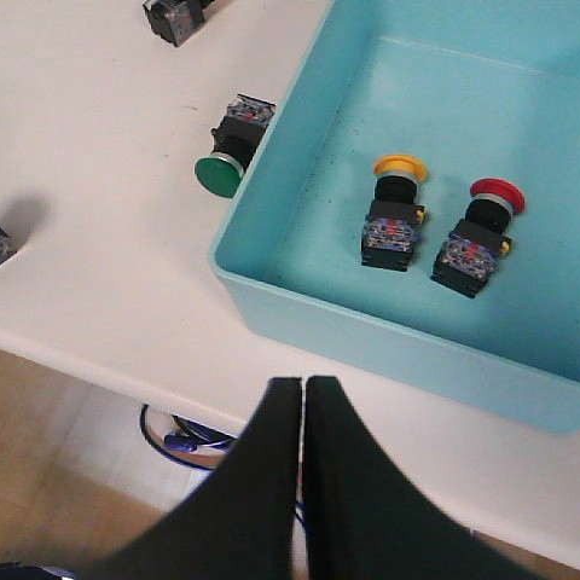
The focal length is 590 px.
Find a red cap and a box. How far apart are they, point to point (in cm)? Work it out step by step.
Red cap: pixel (494, 186), depth ~ 40.8 cm
Box: pixel (560, 97), depth ~ 48.6 cm
Difference across the image ~ 11.4 cm
Depth difference = 48.6 - 40.8 = 7.8 cm
Straight-line distance = sqrt(difference across the image**2 + depth difference**2) = sqrt(11.4**2 + 7.8**2) = 13.8 cm
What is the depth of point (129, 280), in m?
0.418
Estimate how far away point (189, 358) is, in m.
0.392
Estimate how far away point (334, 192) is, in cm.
44.6
